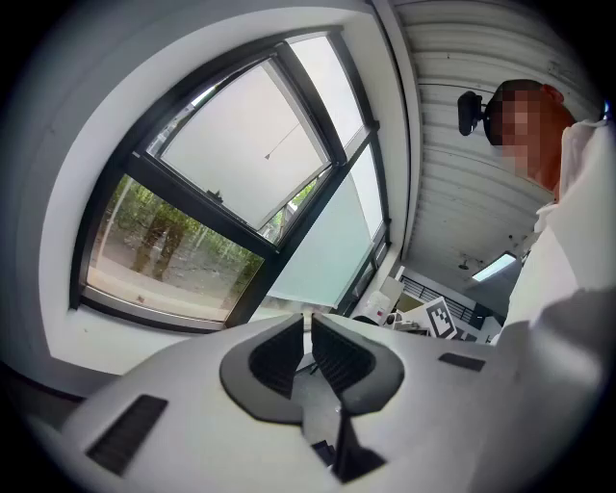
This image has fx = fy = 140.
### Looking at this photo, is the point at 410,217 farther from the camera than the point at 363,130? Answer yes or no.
yes

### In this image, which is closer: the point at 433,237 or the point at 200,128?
the point at 200,128

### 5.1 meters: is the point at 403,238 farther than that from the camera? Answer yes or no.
no

